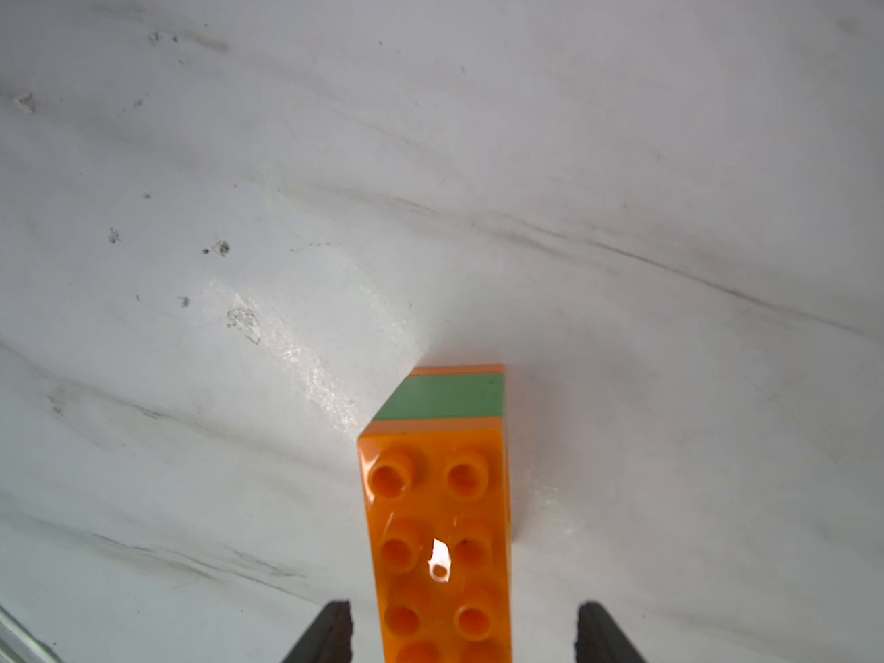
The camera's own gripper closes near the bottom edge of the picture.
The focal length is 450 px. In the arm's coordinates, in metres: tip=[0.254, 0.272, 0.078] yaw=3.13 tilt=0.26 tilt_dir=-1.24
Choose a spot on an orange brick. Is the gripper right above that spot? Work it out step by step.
Orange brick: pixel (439, 525)
Going straight down, the gripper lands at: (466, 623)
Gap right in the image: about -0.006 m
Gap up in the image: about 0.020 m
Image right, in the arm's axes = (cos(yaw), sin(yaw)) = (cos(3.13), sin(3.13)) = (-1.000, 0.012)
Image up, in the arm's axes = (-sin(yaw), cos(yaw)) = (-0.012, -1.000)
Move = gap right * image right + gap up * image up = -0.006 * (-1.000, 0.012) + 0.020 * (-0.012, -1.000) = (0.006, -0.020) m
Goal = tip + move = (0.254, 0.272) + (0.006, -0.020) = (0.260, 0.252) m
Distance to move = sqrt(0.006^2 + (-0.020)^2) = 0.021 m
Lined up (within 0.02 m)? 0.021 >= 0.02, so no
